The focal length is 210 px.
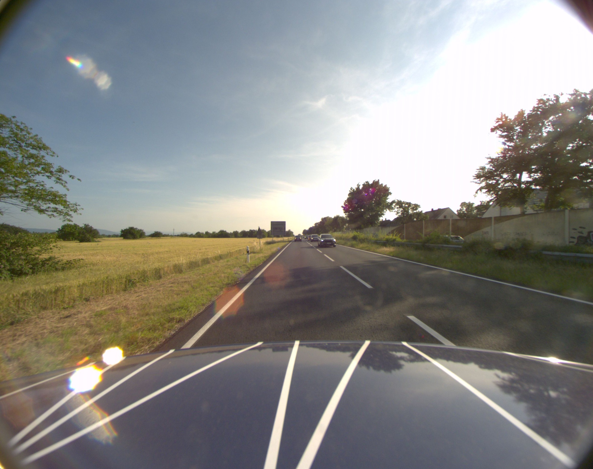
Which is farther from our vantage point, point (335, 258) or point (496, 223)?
point (496, 223)

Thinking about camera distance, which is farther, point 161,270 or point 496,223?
point 496,223

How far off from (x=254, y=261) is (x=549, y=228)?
24.2 metres

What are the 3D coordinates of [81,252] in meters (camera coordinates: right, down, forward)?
(-22.96, 1.71, 22.15)

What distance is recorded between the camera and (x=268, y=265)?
11495mm

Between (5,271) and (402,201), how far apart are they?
5125 centimetres

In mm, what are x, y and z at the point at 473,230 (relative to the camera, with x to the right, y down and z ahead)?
(20935, -741, 24775)

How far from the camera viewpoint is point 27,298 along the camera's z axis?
17.3ft

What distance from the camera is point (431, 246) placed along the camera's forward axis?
535 inches

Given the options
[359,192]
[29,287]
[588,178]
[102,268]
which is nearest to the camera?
[29,287]

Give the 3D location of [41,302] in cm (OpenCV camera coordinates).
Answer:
(-684, 175, 557)

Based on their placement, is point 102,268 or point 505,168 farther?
point 505,168

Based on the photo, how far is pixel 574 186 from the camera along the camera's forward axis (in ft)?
64.6

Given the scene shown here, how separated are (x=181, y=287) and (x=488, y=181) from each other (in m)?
32.1

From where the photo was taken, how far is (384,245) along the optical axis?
19.6 meters

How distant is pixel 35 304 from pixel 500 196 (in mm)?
36692

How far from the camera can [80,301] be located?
20.4 feet

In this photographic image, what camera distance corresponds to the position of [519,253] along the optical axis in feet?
26.7

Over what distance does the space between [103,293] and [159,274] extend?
3.07 meters

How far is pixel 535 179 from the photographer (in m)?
20.6

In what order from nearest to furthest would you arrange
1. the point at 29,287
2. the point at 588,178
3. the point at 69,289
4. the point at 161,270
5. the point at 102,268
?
the point at 69,289
the point at 29,287
the point at 161,270
the point at 102,268
the point at 588,178

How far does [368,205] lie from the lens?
218 feet

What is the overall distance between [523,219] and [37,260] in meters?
34.7
